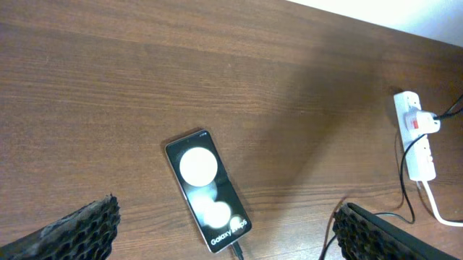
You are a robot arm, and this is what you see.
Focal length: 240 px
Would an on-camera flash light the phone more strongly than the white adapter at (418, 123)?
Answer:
Yes
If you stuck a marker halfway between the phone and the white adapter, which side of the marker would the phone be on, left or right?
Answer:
Left
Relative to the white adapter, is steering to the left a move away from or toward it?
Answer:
Away from
